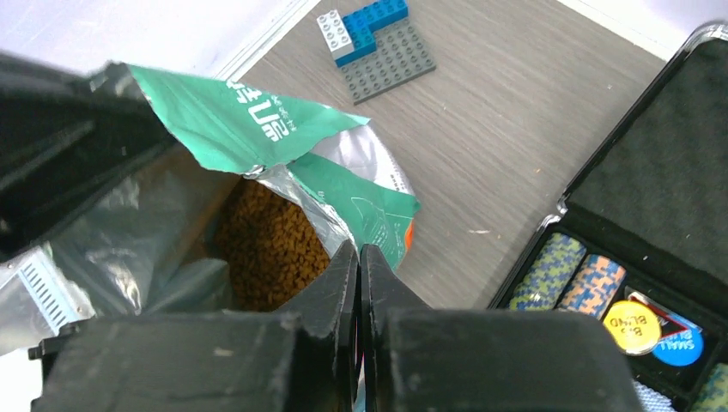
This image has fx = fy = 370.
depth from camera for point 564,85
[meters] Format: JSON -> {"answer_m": 0.489}
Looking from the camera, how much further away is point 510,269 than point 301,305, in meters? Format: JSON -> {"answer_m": 0.359}
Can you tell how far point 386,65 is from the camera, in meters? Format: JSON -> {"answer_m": 0.534}
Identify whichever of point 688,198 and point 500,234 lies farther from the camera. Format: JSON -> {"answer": "point 500,234"}
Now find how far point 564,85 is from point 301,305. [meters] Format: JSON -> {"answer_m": 0.525}
